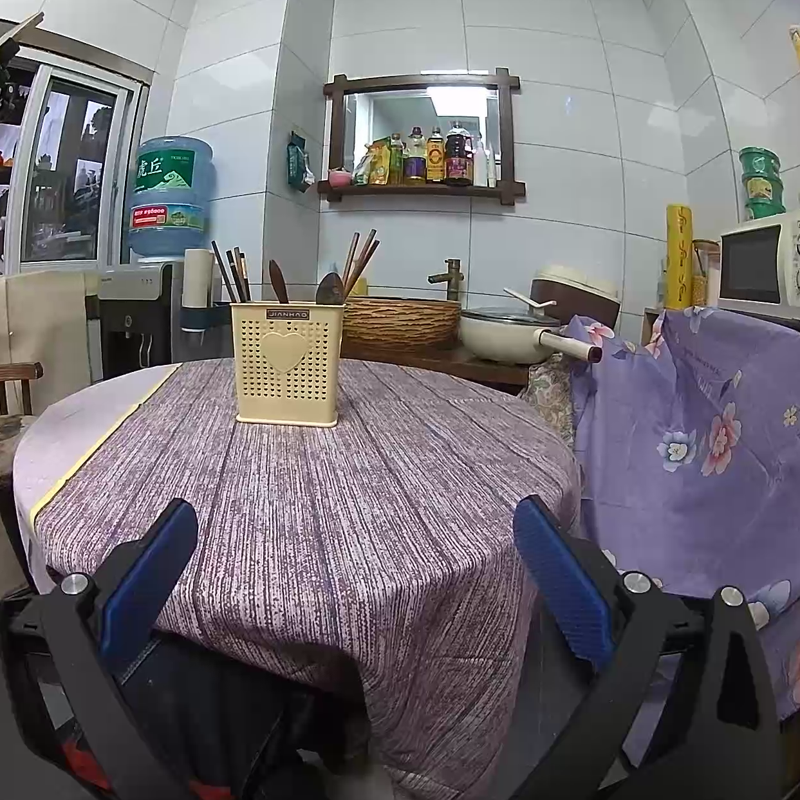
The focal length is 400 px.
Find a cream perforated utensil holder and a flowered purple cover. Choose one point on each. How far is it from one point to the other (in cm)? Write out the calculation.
Cream perforated utensil holder: at (288, 345), depth ≈ 48.1 cm
Flowered purple cover: at (677, 484), depth ≈ 68.2 cm
Offset in the image plane ≈ 88.6 cm
Depth offset = 68.2 − 48.1 = 20.1 cm
Straight-line distance = √(offset in the image plane² + depth offset²) = √(88.6² + 20.1²) = 90.9 cm
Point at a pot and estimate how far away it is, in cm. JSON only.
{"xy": [509, 336], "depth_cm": 92.2}
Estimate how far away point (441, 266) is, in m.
1.387
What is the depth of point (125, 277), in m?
1.005
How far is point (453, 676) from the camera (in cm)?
25.7
